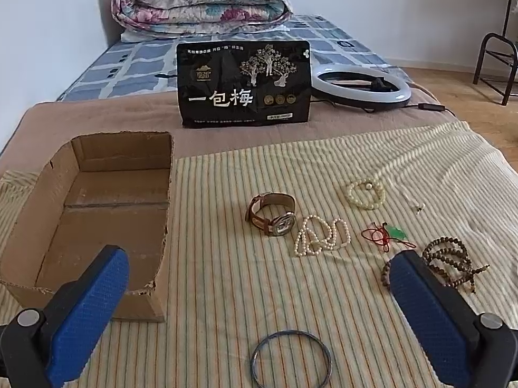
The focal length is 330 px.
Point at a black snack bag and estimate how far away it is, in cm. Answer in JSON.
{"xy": [229, 82], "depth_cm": 55.9}
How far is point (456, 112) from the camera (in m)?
1.42
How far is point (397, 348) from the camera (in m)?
0.25
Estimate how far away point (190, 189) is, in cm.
44.2
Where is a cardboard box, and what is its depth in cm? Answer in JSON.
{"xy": [103, 191], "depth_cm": 41.9}
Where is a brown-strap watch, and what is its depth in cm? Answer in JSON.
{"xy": [274, 227], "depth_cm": 36.6}
